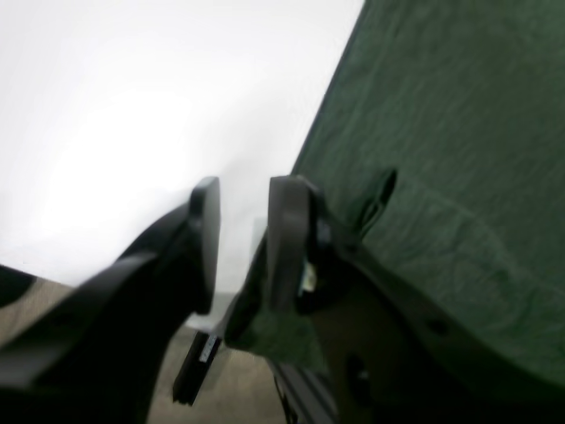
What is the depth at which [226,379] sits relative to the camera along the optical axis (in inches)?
38.35

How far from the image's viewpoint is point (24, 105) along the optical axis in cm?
12.1

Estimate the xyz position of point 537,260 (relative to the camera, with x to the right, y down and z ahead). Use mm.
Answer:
(161, 31, 216)

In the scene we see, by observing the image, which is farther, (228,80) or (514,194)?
(514,194)

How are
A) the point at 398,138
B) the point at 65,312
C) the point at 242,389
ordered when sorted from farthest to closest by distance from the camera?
the point at 242,389, the point at 398,138, the point at 65,312

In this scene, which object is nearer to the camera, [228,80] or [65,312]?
[65,312]

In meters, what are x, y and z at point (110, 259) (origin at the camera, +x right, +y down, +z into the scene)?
(-0.078, 0.021, 0.138)

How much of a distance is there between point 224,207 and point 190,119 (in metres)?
0.043

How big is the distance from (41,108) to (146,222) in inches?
2.48

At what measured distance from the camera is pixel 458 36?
18.8 centimetres

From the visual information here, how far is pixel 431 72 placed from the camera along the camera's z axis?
0.184 metres

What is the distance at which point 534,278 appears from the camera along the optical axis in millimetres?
216

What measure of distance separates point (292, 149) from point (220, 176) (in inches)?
1.52

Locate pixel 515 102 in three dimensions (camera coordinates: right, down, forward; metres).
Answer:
(0.141, -0.067, 0.207)

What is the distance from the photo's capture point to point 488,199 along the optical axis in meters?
0.198

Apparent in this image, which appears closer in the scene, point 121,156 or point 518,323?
point 121,156

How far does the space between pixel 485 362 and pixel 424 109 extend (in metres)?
0.160

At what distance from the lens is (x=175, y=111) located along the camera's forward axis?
141mm

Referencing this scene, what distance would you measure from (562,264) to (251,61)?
23.8cm

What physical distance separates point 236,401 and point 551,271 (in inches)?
39.66

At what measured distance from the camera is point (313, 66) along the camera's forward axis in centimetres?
16.1

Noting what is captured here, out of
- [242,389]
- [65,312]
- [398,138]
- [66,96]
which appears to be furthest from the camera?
[242,389]

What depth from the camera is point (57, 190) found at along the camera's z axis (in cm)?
12.8
